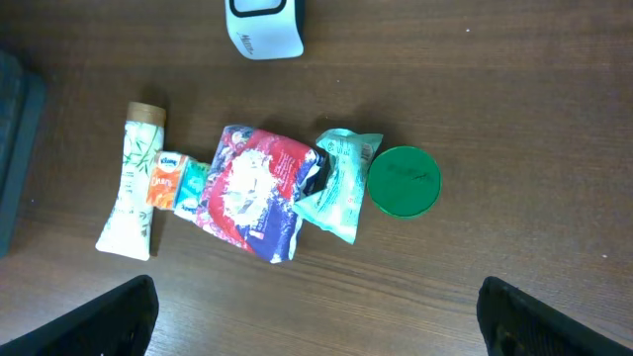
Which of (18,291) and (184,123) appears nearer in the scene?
(184,123)

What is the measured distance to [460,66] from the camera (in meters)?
0.38

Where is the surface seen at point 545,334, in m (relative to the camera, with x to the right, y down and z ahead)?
(0.049, 0.033, 0.067)

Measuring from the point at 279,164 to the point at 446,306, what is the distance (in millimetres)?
237

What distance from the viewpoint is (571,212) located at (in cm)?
32.8

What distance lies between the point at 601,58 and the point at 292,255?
1.305 feet

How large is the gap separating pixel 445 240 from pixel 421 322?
0.09 m

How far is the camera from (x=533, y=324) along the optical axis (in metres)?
0.07

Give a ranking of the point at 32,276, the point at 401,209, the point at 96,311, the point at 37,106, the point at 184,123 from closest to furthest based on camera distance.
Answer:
the point at 96,311, the point at 401,209, the point at 184,123, the point at 32,276, the point at 37,106

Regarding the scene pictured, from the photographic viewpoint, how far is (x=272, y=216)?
348 millimetres

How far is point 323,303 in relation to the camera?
0.38 metres

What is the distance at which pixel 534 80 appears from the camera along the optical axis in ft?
1.16

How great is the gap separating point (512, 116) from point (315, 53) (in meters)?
0.25

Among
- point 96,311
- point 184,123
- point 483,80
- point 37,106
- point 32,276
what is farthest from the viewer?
point 37,106

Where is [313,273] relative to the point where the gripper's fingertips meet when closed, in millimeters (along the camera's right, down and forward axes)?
(-1, 82, 293)

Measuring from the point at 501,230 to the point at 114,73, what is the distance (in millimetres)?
599

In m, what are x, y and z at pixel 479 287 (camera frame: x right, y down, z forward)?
(0.176, 0.118, 0.340)

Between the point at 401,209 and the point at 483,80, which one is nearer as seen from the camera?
the point at 401,209

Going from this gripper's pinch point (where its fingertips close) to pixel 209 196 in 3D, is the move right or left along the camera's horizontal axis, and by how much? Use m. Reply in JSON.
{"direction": "left", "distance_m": 0.122}

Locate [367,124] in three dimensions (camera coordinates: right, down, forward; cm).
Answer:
(6.6, -6.5, 39.7)

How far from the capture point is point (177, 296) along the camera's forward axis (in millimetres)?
431

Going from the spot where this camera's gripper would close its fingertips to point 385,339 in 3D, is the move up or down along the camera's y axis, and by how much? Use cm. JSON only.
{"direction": "down", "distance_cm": 14.7}

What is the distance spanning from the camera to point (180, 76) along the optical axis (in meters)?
0.48

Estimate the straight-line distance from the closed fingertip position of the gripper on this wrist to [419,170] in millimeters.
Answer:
222

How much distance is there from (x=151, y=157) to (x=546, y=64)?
49.9 cm

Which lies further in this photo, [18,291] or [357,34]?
[18,291]

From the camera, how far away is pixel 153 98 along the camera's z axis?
0.49m
